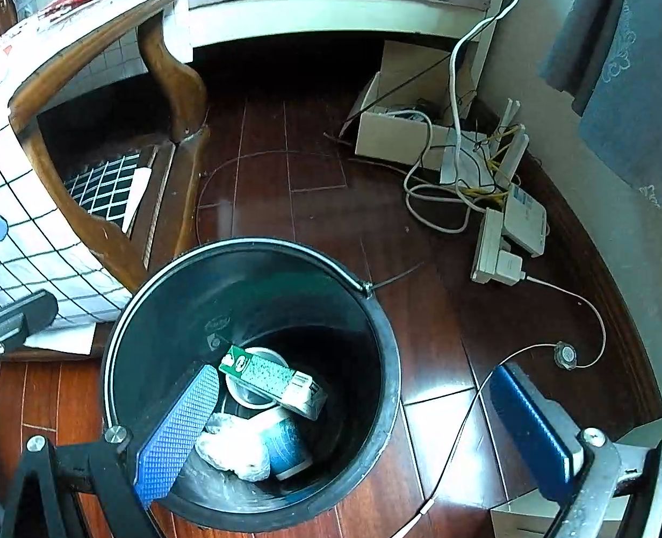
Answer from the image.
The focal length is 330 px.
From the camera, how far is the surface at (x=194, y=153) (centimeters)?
Roughly 60.4 cm.
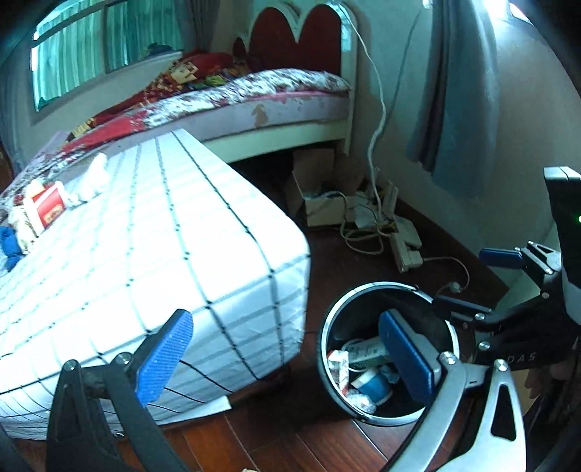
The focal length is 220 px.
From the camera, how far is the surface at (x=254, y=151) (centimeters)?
Roughly 71.4 cm.
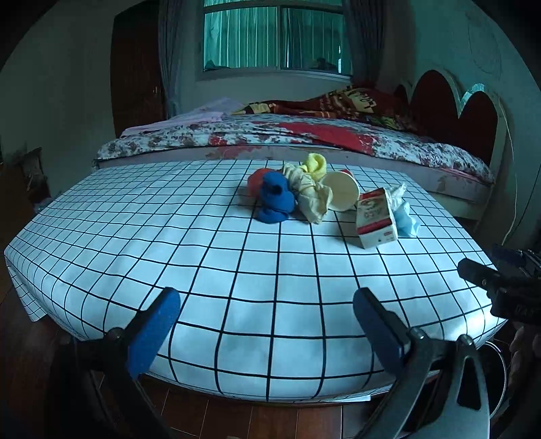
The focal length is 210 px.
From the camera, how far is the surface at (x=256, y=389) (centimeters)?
Roughly 13.8 cm.
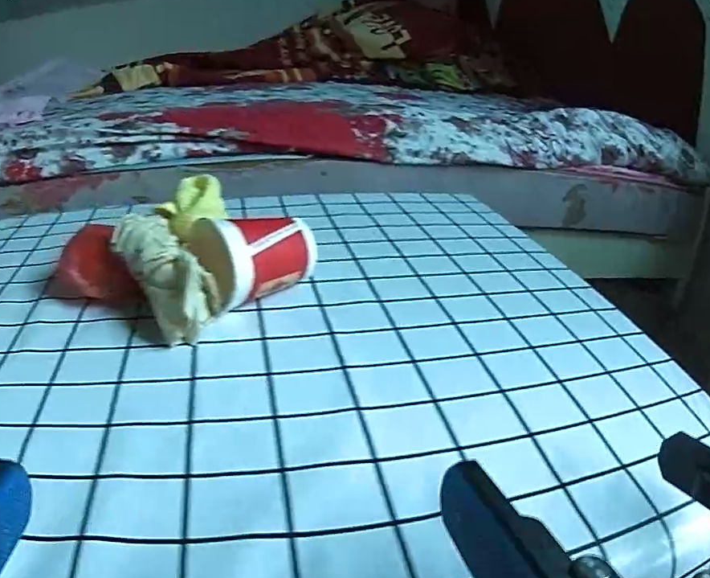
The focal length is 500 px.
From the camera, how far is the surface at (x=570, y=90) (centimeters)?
Roughly 128.8 cm.
